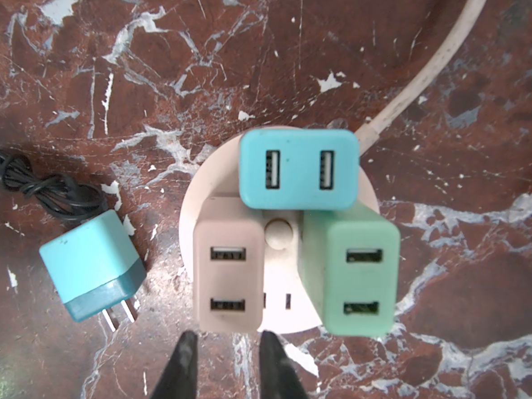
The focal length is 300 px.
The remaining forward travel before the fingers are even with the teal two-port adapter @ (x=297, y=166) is 3 centimetres.
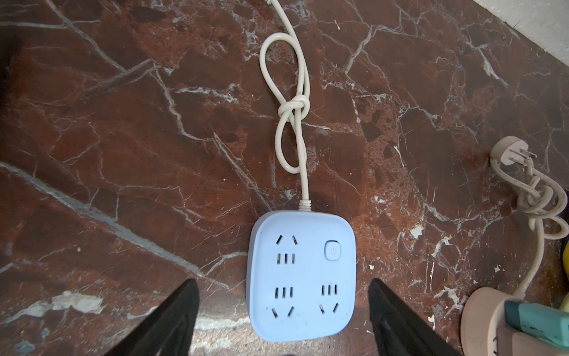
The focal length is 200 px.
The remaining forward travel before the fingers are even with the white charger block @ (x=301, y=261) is 6 centimetres.
